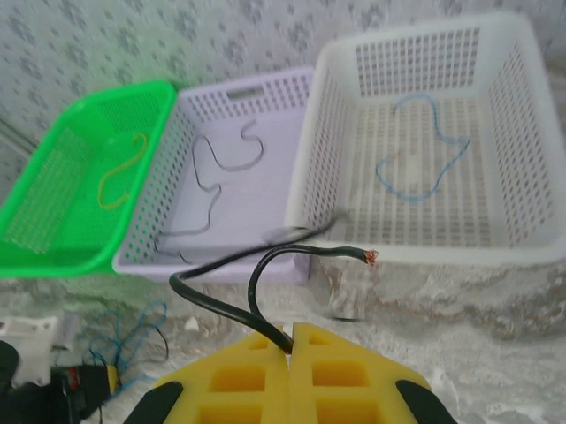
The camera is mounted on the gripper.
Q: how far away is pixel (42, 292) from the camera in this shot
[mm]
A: 573 millimeters
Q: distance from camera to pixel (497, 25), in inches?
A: 17 inches
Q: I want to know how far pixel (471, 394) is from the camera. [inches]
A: 13 inches
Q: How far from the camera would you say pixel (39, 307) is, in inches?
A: 22 inches
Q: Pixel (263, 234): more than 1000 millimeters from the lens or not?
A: nope
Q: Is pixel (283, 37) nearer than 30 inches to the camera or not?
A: yep
